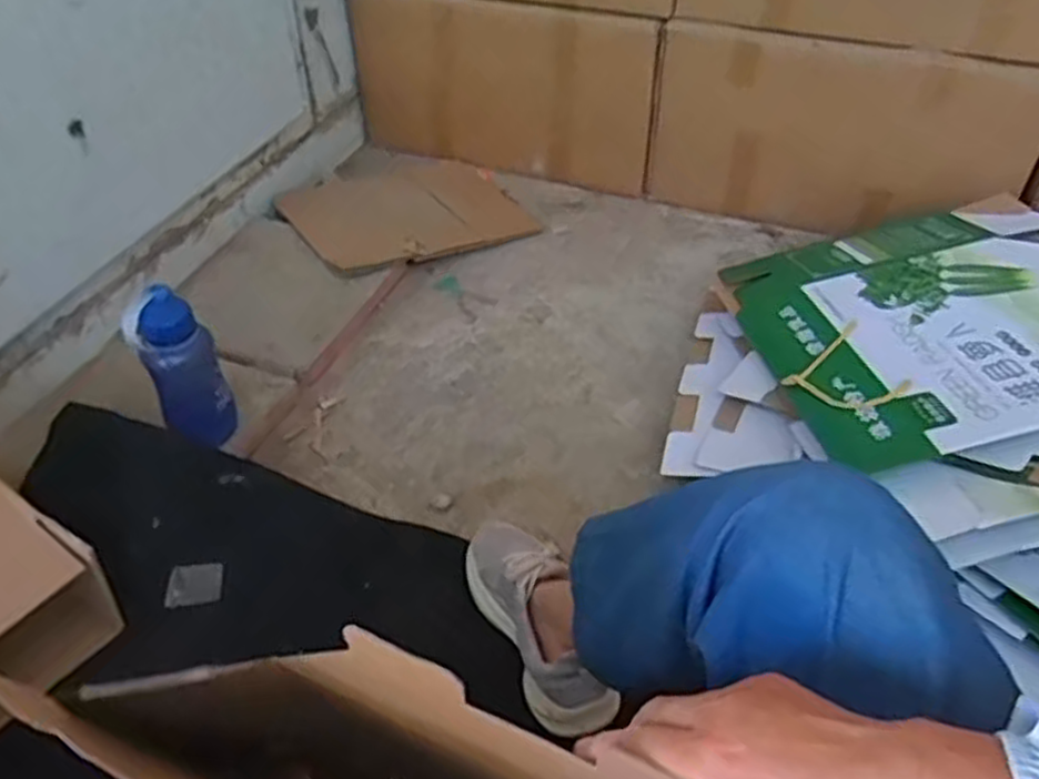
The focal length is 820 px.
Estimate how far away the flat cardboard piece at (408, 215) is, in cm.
145.8
